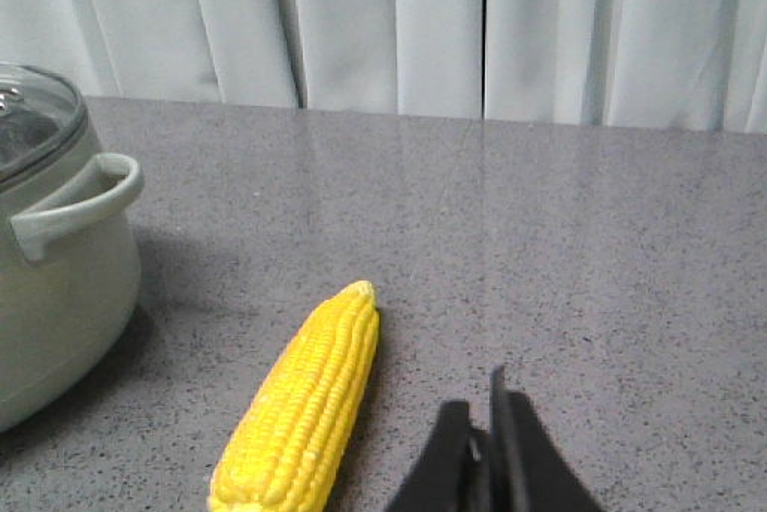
For a narrow frame that holds only half the photo, left or right, which half should go in so the pot located at column 67, row 248 is excluded? -> Right.
Seen from the camera, to align the gripper with the corn, should I move the corn right or left? -> Right.
